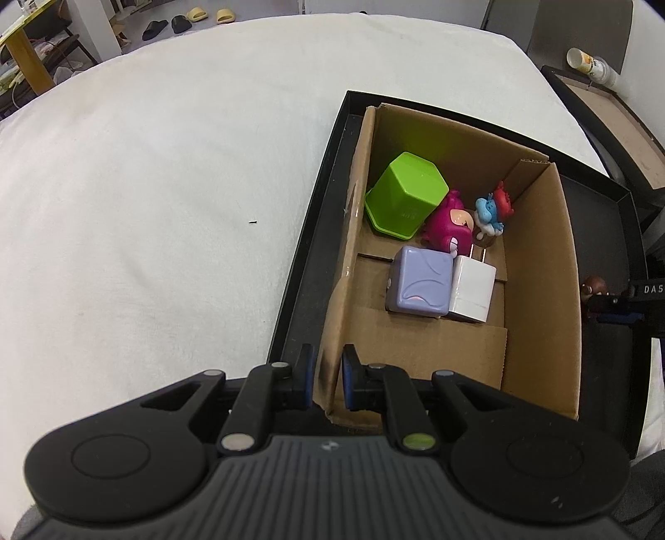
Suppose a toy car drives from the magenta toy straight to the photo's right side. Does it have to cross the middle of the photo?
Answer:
no
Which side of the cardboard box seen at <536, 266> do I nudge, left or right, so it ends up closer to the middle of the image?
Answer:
right
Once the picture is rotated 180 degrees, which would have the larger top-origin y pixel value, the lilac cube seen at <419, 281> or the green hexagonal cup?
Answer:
the green hexagonal cup
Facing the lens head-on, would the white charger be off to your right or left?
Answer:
left
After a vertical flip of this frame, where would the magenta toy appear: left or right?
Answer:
right
